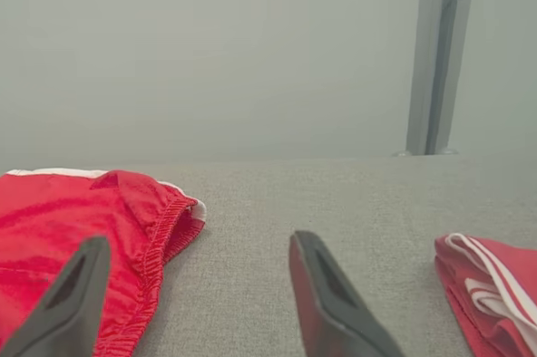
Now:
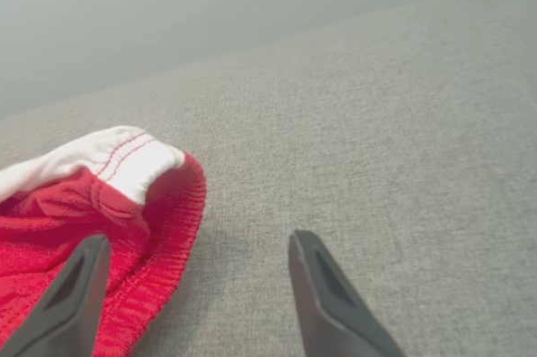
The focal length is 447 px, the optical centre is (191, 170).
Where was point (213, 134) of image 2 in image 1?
[226, 208]
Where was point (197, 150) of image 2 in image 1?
[213, 214]
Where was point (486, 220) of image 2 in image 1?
[368, 271]
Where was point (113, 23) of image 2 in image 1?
[134, 116]
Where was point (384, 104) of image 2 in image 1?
[327, 210]
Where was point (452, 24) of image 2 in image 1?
[373, 175]
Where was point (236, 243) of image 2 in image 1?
[236, 265]
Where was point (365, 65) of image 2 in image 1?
[319, 187]
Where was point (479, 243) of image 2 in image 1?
[363, 280]
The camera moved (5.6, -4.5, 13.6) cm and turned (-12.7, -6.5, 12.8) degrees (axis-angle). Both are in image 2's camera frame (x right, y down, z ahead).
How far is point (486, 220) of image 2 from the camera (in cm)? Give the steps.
Match in image 1: (368, 271)
Lens distortion: small
Without the rotation = (368, 271) rotated by (12.7, 6.5, -12.8) degrees = (434, 125)
Disparity in y = 125 - 220 = -95 px
Pixels from centre = 125 - 170 = -45 px
Depth = (focal length × move down - pixels from centre × move ahead) / disparity = (447 × (-4.5) - (-45) × 13.6) / (-95) = (-2011.5 - (-612)) / (-95) = -1399.5 / (-95) = 14.7 cm
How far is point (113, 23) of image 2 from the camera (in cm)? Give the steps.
Match in image 1: (134, 116)
Lens distortion: small
Without the rotation = (134, 116) rotated by (12.7, 6.5, -12.8) degrees = (161, 22)
Disparity in x = 161 - 113 = 48 px
Pixels from centre = 161 - 191 = -30 px
Depth = (focal length × move right - pixels from centre × move ahead) / disparity = (447 × 5.6 - (-30) × 13.6) / 48 = (2503.2 - (-408)) / 48 = 2911.2 / 48 = 60.6 cm
